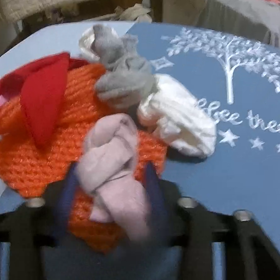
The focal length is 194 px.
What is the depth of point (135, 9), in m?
1.859
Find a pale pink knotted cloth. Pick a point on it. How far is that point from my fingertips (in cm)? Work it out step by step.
Where the fingertips would meet: pixel (113, 172), depth ~ 12.9 cm
Pale pink knotted cloth: pixel (113, 161), depth ~ 10.4 cm
Forward = object depth - fingertip depth = 10.4 - 12.9 = -2.5 cm
Right of the fingertips ~ 0.0 cm
Down from the fingertips ~ -1.3 cm
Distance = sqrt(forward**2 + right**2 + down**2) = sqrt((-2.5)**2 + 0.0**2 + (-1.3)**2) = 2.8 cm
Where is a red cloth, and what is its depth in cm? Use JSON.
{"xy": [41, 101], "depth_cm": 13.2}
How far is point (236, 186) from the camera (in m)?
0.117
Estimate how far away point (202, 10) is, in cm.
49.4
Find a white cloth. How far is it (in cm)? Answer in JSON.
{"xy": [180, 117], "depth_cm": 12.5}
